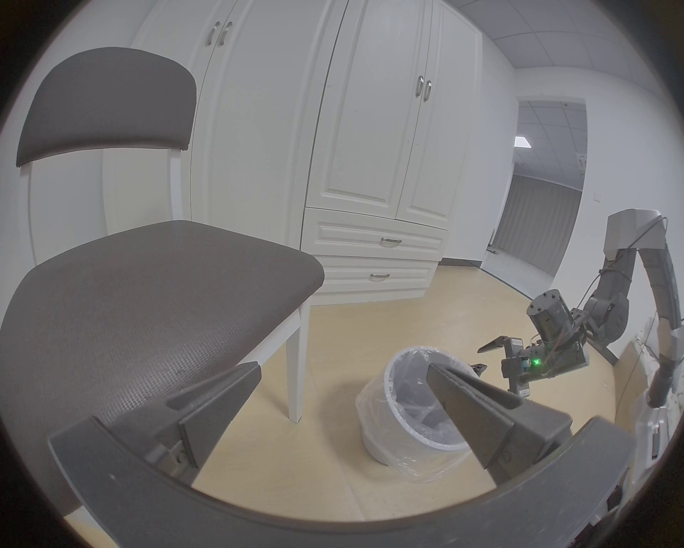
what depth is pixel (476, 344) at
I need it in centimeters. 77.6 centimeters.
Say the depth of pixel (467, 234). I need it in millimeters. 1791 millimeters.
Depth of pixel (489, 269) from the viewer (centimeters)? 217.7 centimeters.
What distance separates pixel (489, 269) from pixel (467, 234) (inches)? 34.5 inches.
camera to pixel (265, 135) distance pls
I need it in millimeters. 477 millimeters.
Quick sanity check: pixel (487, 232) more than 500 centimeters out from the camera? No.
